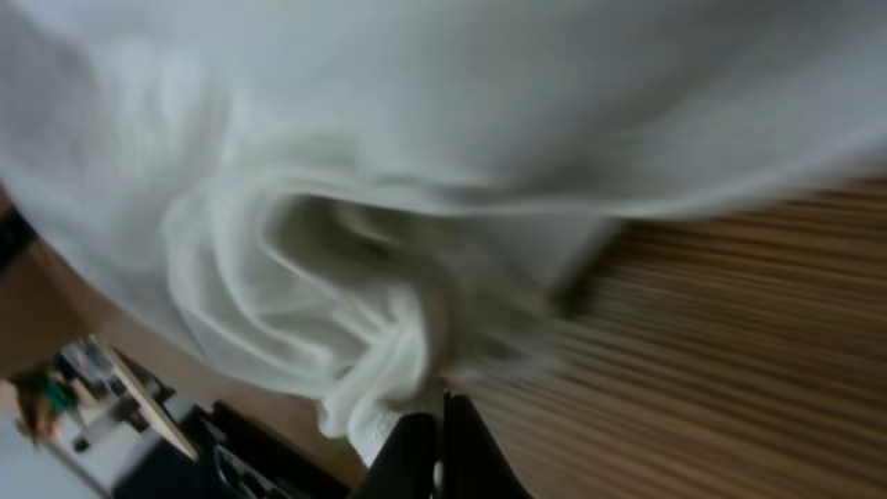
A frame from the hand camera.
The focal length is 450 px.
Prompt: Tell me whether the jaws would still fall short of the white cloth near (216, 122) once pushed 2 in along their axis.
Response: Yes.

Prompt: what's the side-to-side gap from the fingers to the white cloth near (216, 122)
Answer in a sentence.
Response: Measured left/right from the fingertips, the white cloth near (216, 122) sits 6.5 cm to the left.

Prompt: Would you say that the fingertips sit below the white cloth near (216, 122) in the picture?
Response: Yes.

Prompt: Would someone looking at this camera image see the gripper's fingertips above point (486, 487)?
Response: Yes.

